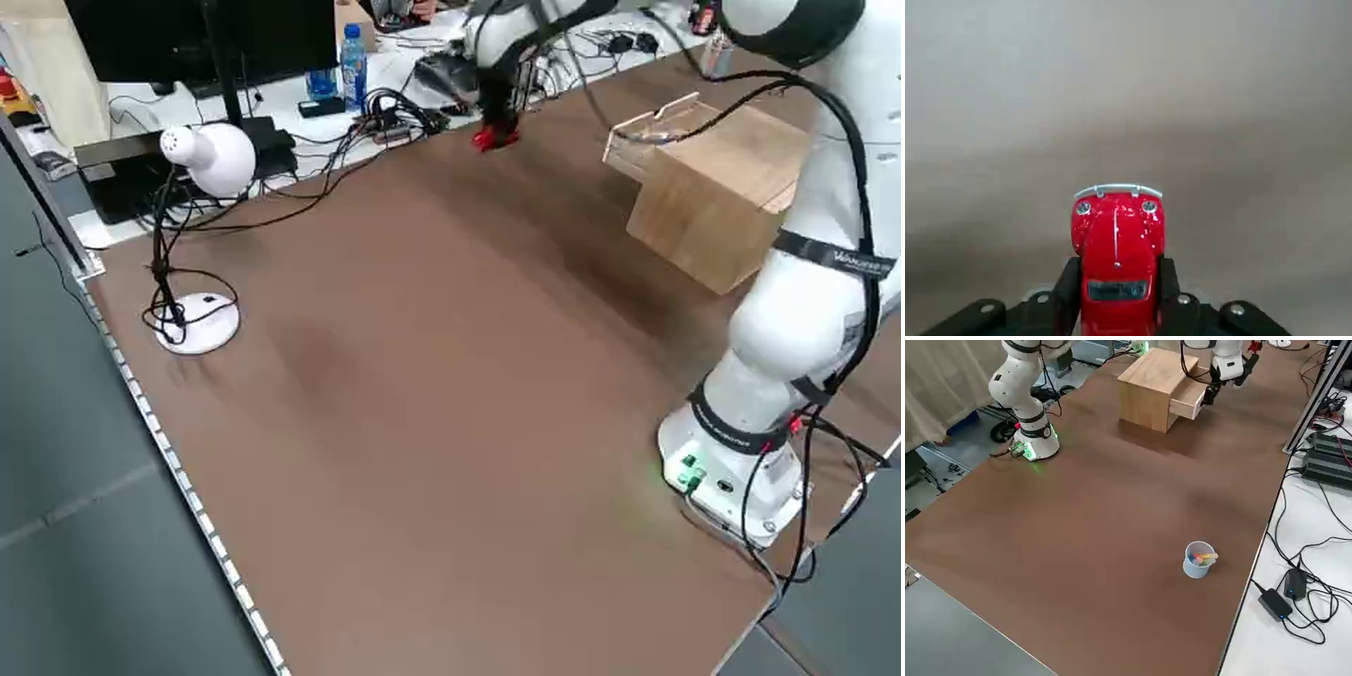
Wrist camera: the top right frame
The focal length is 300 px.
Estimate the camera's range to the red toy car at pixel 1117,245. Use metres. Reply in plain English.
The estimated depth of the red toy car at pixel 1117,245 from the camera is 0.130 metres.

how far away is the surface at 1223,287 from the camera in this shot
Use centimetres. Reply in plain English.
Seen from the camera, the surface at 1223,287 lies at a depth of 40.4 centimetres.

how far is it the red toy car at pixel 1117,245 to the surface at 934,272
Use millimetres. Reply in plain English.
Straight-line distance, the red toy car at pixel 1117,245 to the surface at 934,272: 343 millimetres.

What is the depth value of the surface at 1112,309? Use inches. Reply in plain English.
From the viewpoint of this photo, the surface at 1112,309 is 4.8 inches away.

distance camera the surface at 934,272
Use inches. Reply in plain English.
The surface at 934,272 appears at a camera distance of 14.5 inches.

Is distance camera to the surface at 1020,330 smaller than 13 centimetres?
Yes

